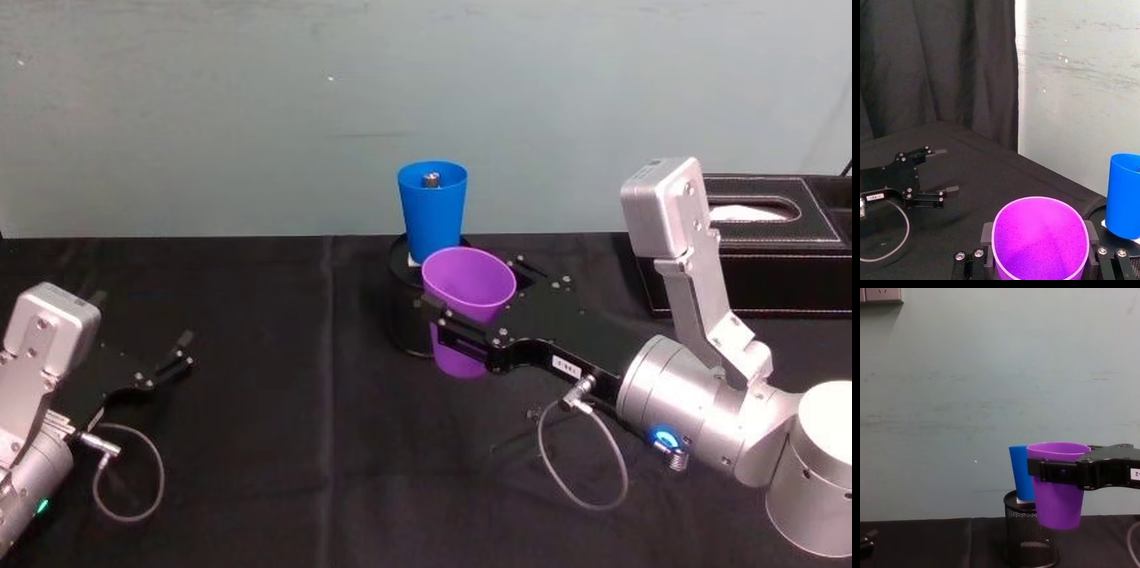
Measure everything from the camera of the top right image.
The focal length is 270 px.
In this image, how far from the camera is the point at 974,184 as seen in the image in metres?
0.578

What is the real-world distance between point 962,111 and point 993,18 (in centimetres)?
32.0

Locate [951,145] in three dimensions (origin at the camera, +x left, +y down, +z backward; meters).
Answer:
(0.132, 0.015, -0.749)

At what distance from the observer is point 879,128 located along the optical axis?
2.684 feet

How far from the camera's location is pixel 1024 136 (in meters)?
1.099

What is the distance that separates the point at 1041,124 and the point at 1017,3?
418 millimetres

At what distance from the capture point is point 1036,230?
0.168 m

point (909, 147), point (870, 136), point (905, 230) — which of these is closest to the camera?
point (905, 230)

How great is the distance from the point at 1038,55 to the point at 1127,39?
31.1 cm

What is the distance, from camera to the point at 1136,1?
0.625m

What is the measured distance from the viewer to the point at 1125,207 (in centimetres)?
27.5

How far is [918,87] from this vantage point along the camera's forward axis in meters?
0.836

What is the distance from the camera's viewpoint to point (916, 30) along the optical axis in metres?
0.769

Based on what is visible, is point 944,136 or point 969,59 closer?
point 944,136

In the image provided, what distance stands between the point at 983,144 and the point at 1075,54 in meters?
0.385

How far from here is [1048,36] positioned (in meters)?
0.854

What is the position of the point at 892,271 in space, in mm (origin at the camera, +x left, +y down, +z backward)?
(152, 188, -390)

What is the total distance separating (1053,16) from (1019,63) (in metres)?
0.214

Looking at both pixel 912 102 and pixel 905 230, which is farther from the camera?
pixel 912 102

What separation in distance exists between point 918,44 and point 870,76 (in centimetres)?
15.5

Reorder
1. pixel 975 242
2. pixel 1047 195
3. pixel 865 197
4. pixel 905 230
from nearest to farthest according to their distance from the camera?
pixel 865 197, pixel 975 242, pixel 905 230, pixel 1047 195

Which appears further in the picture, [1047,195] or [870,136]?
[870,136]

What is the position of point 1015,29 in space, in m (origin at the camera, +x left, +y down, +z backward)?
(-0.054, -0.368, -0.908)
